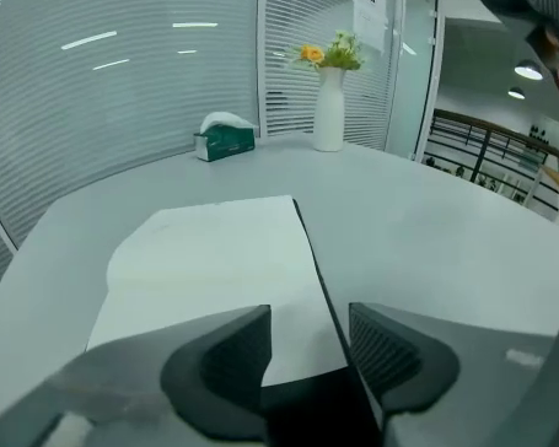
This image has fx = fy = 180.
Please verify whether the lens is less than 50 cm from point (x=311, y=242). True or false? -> true
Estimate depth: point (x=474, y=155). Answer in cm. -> 147.7 cm
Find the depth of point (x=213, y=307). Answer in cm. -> 14.9 cm
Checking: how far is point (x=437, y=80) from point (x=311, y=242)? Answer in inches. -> 97.2 in
